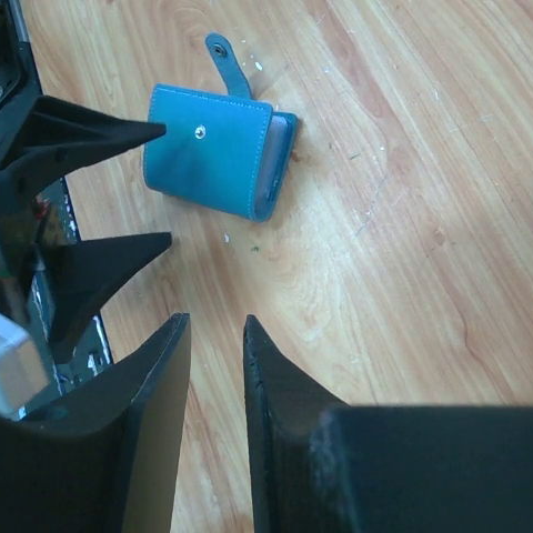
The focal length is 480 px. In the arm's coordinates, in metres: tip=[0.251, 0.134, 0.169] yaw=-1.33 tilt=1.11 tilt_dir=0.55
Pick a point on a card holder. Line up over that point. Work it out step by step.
Card holder: at (218, 158)
Spot straight below the gripper: (360, 333)
Error right in the picture: about -0.078 m
Error up in the picture: about 0.112 m
Picture right, in the arm's axes = (cos(yaw), sin(yaw)) = (cos(-1.33), sin(-1.33)) = (0.238, -0.971)
Picture up, in the arm's axes = (-sin(yaw), cos(yaw)) = (0.971, 0.238)
Move = error right * picture right + error up * picture up = -0.078 * (0.238, -0.971) + 0.112 * (0.971, 0.238) = (0.090, 0.102) m
New position = tip + move = (0.251, 0.134) + (0.090, 0.102) = (0.341, 0.236) m
Distance to move = sqrt(0.090^2 + 0.102^2) = 0.136 m
Lined up before moving (within 0.02 m)? 0.136 >= 0.02, so no
